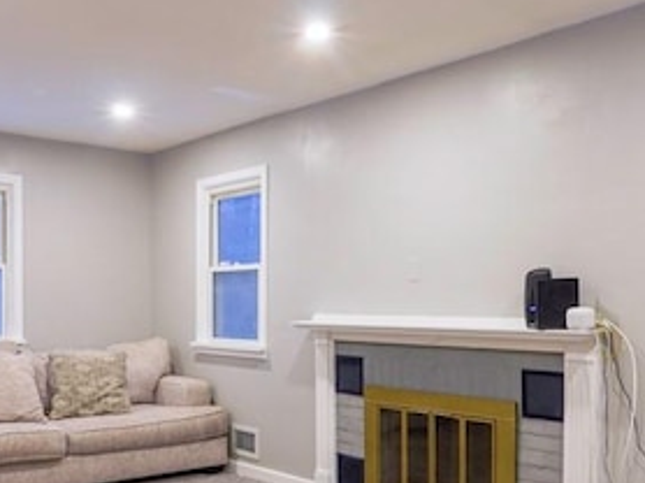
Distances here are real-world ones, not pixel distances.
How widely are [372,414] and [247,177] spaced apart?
6.09ft

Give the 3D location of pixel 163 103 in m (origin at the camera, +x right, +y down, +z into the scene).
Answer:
(-0.97, -0.82, 4.68)

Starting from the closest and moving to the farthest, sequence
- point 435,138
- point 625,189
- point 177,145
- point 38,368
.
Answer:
point 625,189, point 435,138, point 38,368, point 177,145

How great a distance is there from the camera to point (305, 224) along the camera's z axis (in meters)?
4.79

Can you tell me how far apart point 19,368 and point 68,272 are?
3.47 ft

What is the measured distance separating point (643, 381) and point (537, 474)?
25.7 inches

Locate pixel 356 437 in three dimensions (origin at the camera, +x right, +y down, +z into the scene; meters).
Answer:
(0.19, 1.13, 4.36)

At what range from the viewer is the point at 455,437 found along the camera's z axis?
3.86m

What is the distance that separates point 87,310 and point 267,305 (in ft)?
5.05

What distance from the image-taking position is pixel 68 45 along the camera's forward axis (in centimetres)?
363

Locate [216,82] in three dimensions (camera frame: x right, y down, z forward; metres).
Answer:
(-0.59, -0.86, 4.28)

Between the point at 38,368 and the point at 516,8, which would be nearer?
the point at 516,8

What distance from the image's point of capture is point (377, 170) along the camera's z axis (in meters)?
4.38

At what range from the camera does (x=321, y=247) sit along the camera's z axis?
4.68m

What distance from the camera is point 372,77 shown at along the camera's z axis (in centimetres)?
429

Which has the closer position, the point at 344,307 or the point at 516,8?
the point at 516,8

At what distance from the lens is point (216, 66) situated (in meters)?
3.99

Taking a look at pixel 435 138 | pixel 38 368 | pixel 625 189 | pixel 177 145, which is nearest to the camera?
pixel 625 189

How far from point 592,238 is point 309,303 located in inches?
71.9

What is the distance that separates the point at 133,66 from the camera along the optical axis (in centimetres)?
395

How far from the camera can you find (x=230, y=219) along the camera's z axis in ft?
18.0

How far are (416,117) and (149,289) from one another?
2.80 m

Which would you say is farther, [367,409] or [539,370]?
[367,409]
